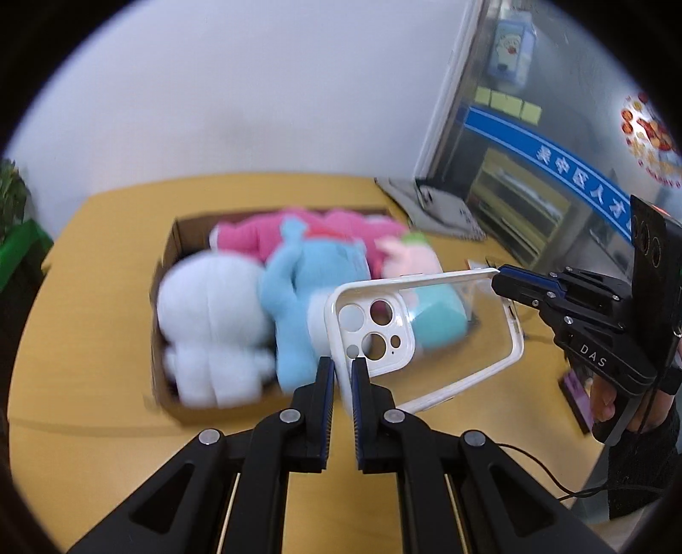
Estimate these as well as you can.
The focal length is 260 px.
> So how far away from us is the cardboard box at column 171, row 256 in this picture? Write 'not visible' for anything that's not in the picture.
32.6 cm
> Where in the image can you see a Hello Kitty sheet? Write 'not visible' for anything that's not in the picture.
not visible
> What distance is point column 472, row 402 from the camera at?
33.6 cm
